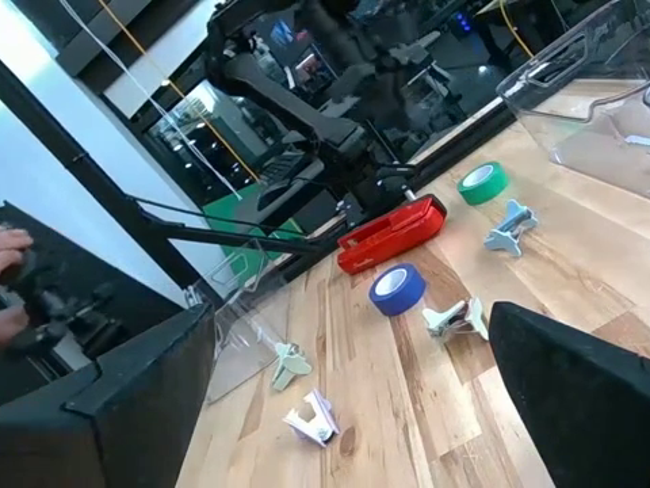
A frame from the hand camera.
Along the viewing direction, how far away is the surface at (115, 248)? No need to be exact.
3.29 m
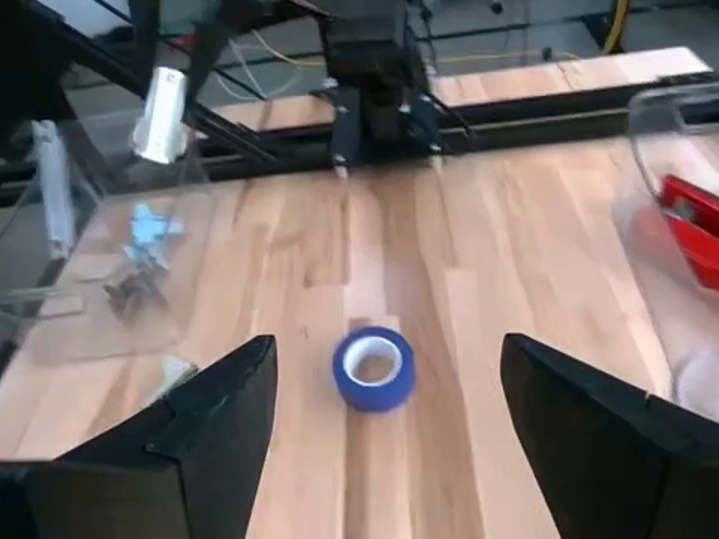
Along the viewing direction, how far away is the surface at (297, 47)? No need to be exact.
2.79 m
